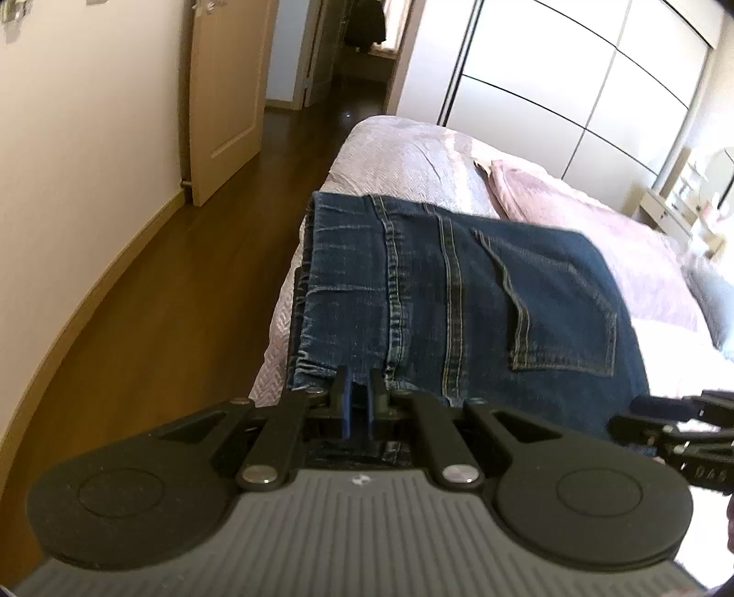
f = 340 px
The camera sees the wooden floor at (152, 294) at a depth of 102.9 centimetres.
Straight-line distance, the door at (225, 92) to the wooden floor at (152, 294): 94.7 centimetres.
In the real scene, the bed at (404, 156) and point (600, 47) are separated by 182.0 centimetres, point to point.
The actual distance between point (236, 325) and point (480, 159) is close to 84.6 centimetres.
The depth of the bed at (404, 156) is 60.8 centimetres.
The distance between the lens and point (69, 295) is 78.2 centimetres.
